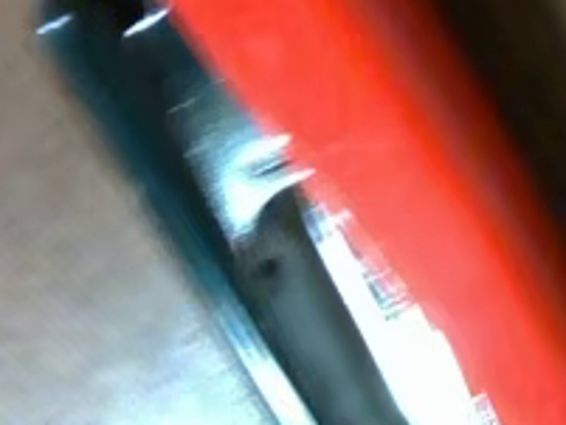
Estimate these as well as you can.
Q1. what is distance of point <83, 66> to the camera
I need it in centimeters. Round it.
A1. 9 centimeters.

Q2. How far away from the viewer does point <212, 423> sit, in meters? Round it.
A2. 0.14 meters.

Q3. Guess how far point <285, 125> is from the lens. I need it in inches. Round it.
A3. 3 inches.

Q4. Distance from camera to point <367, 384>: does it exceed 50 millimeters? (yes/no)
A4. Yes.

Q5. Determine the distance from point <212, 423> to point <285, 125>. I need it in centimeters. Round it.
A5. 6 centimeters.

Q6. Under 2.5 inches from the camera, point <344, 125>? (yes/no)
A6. No.

